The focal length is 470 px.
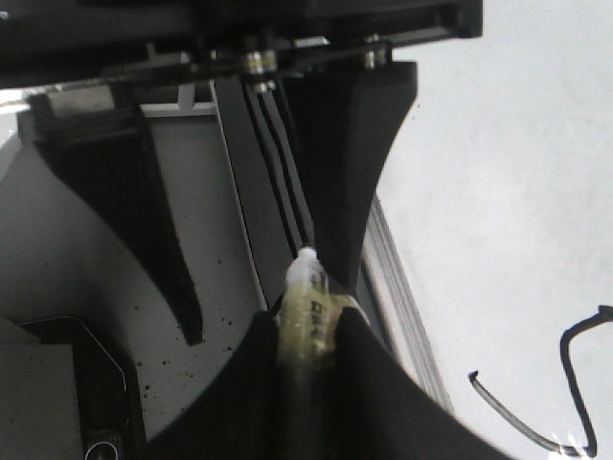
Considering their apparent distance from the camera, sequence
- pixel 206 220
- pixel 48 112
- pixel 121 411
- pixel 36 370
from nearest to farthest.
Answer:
pixel 48 112 → pixel 36 370 → pixel 121 411 → pixel 206 220

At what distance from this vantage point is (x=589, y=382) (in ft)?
0.707

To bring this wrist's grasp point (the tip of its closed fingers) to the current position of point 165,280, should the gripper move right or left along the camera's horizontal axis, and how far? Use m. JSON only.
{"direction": "left", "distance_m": 0.038}

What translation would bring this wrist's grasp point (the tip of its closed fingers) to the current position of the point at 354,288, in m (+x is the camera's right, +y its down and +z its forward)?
(0.014, -0.009, 0.038)

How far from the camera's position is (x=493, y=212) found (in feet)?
0.816

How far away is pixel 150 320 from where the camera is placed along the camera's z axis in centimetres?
105.6

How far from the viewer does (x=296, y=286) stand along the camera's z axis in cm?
13.3

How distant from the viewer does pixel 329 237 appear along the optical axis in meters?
0.154

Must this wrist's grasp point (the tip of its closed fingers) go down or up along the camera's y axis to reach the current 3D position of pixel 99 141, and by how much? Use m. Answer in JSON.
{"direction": "up", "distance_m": 0.047}

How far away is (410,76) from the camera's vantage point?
123 millimetres

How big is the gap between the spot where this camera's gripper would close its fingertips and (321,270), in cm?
3.8

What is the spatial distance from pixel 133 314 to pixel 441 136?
0.949m

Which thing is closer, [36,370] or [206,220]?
[36,370]

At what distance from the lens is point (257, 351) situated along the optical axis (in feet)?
0.301

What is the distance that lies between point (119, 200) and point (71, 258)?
1.092m

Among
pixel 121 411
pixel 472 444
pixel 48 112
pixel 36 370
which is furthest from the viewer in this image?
pixel 121 411

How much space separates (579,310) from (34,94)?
0.233m

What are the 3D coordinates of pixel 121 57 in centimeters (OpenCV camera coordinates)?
(-4.0, -3.5, 10.1)

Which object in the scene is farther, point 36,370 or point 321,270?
point 36,370

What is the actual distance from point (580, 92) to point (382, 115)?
16.7 cm

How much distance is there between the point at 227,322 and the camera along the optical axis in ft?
3.551

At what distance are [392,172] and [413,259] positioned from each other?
54 mm

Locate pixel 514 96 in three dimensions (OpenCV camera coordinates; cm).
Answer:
(11.0, -6.6, 25.5)

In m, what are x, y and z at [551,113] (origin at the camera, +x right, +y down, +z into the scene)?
(0.125, -0.055, 0.244)

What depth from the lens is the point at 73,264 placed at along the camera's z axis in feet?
3.500

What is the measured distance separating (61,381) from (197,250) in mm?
426

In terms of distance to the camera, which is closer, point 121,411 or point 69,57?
point 69,57
